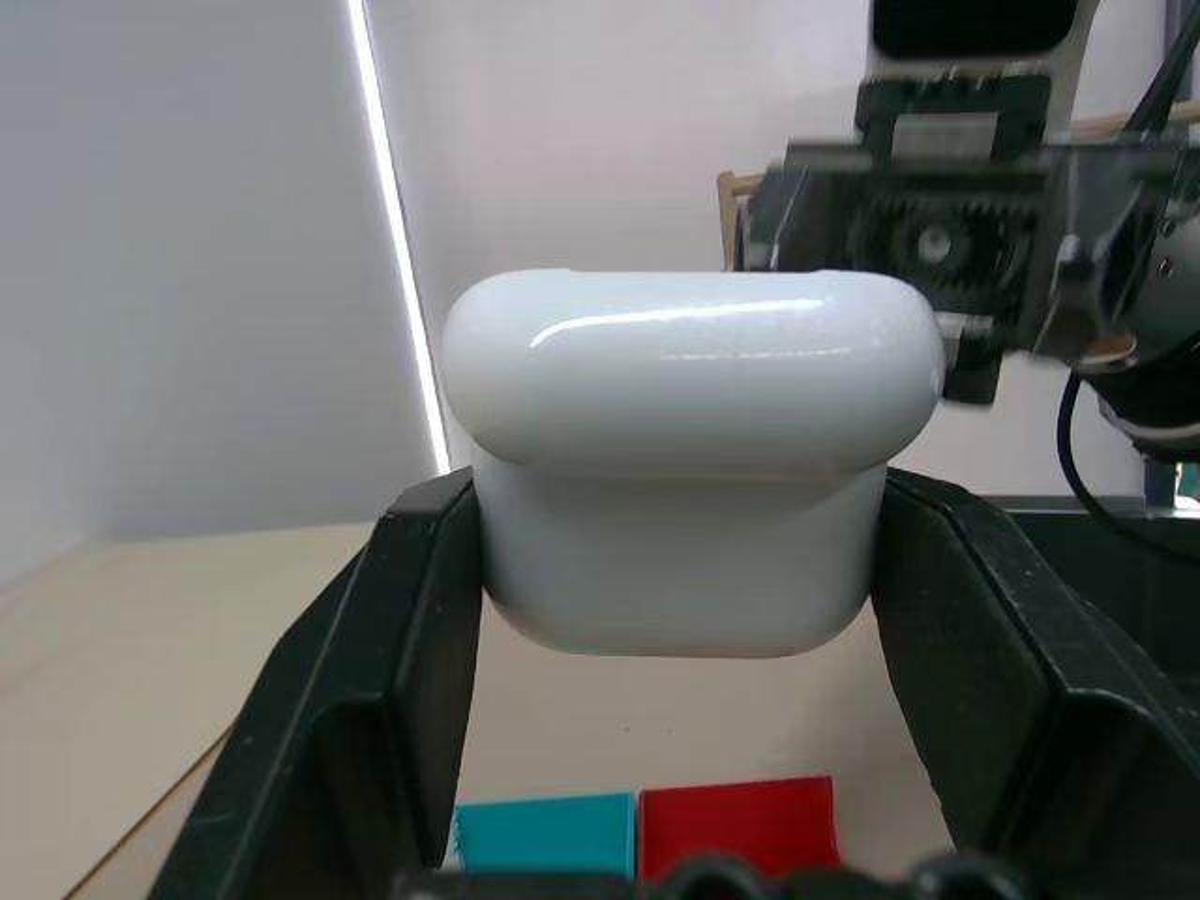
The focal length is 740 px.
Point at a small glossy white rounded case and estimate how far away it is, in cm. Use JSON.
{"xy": [689, 435], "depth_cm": 7.4}
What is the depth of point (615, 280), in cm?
7.7
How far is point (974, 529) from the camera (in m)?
0.074
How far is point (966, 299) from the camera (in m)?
0.144
